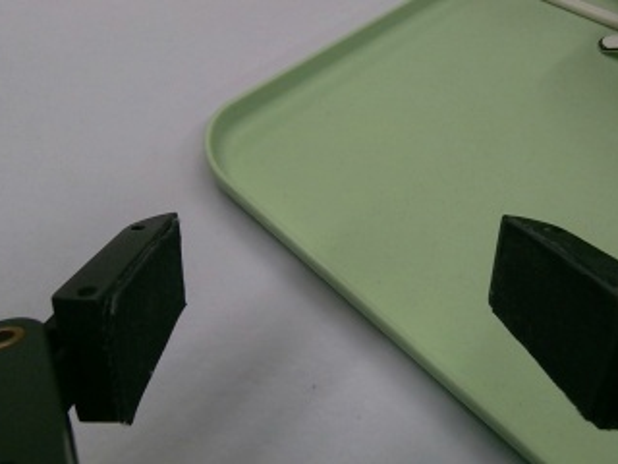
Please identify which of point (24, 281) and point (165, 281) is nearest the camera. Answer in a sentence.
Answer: Between point (24, 281) and point (165, 281), the one that comes first in depth is point (165, 281).
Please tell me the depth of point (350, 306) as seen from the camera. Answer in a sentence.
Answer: Point (350, 306) appears at a camera distance of 16.8 centimeters.
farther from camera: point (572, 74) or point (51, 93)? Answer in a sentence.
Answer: Ranking point (572, 74) and point (51, 93) by depth, the farther comes out as point (572, 74).
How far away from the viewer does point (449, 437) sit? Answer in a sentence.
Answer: The depth of point (449, 437) is 14.8 centimeters.
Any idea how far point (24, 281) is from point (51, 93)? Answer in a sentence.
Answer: The 3D distance between point (24, 281) and point (51, 93) comes to 10.1 centimeters.
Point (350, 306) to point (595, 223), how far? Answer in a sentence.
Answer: Taking depth into account, point (350, 306) and point (595, 223) are 13.7 centimeters apart.
